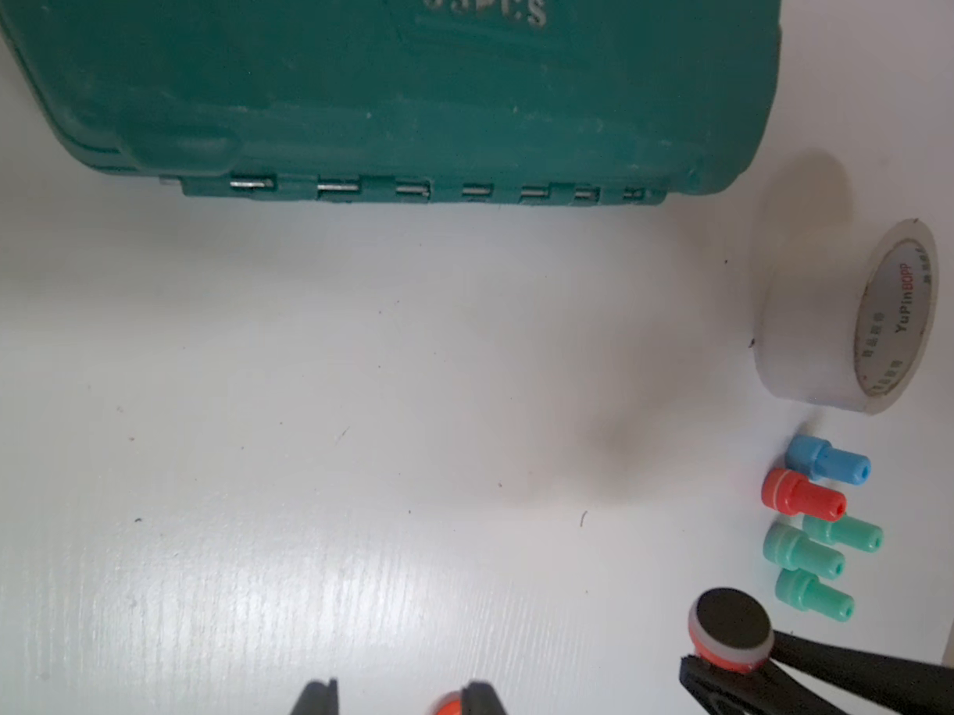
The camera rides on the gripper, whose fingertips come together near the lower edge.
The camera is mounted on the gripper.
Q1. In the wrist camera image, what side-to-side and up-down translation aligns the tool tip with the green tool case at <530, 75> (centimeters)? Leave out the unit. Positive means right and up.
A1. [+4, +10]

Q2. In which direction and by how much should the end effector translate sideways to align with the tape roll at <848, 312> (centimeters)? Leave out the unit. Use signs: + is right.
A2. +23

Q3. With respect to the gripper, is the red cap at <790, 495> located on the left or on the right?
A3. right

Q4. From the gripper's perspective, how far above or below its aim is the tape roll at <848, 312> (centimeters)? Leave out the unit. Use signs: + is up.
A4. +1

Q5. Robot self-check: advance 30 cm in gripper direction; still short of the red cap at <790, 495>? Answer yes or no.
A5. no

